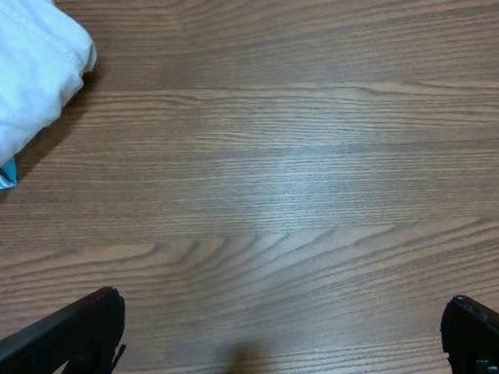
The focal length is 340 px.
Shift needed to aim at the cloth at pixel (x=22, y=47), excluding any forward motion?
Left by 212 mm, up by 56 mm
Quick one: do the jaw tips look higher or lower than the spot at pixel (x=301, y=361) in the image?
Higher
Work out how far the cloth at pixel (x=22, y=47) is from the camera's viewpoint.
Approximately 268 mm
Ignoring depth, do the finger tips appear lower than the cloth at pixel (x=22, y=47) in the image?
Yes
